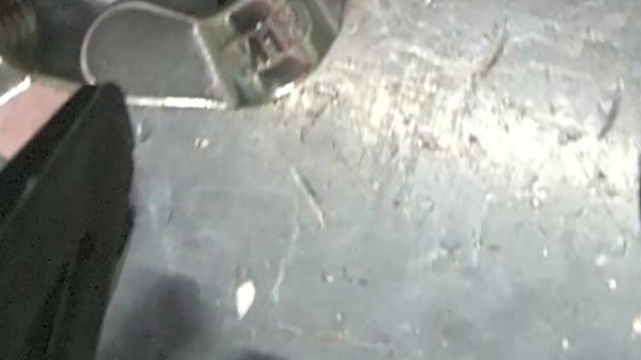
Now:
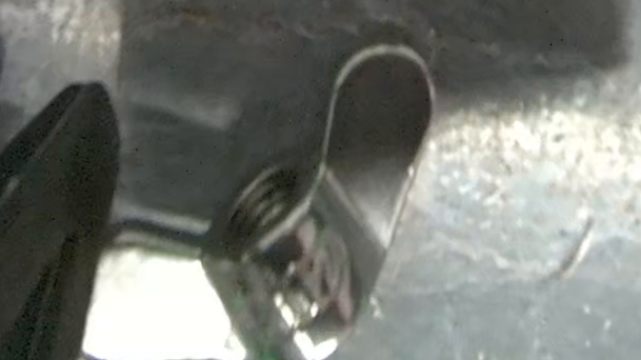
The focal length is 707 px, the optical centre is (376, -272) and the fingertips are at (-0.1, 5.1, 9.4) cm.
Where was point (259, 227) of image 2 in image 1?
out of view
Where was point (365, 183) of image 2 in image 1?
out of view
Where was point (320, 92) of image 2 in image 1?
out of view
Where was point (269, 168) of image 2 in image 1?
out of view
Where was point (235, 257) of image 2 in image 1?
[218, 22]
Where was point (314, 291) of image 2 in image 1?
[280, 40]
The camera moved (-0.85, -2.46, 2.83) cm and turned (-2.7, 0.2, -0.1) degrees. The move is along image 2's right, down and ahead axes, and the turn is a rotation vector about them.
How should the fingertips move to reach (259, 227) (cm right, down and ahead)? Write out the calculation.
Same point in image 1: out of view, so can't triangulate
Estimated depth: about 9.7 cm
Right of the camera: about -1.6 cm
Down from the camera: about 6.4 cm
From the fingertips = (right, down, depth) - fingertips = (-1.6, 6.4, 9.7) - (-0.1, 5.1, 9.4) = (-1.5, 1.3, 0.3) cm
Would the fingertips close on that exact spot? maybe
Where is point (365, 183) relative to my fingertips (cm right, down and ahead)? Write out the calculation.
Same point in image 1: out of view, so can't triangulate
Estimated depth: about 10.3 cm
Right of the camera: about -0.2 cm
Down from the camera: about 6.2 cm
From the fingertips = (right, down, depth) - fingertips = (-0.2, 6.2, 10.3) - (-0.1, 5.1, 9.4) = (-0.1, 1.1, 0.9) cm
Would the fingertips close on that exact spot? maybe
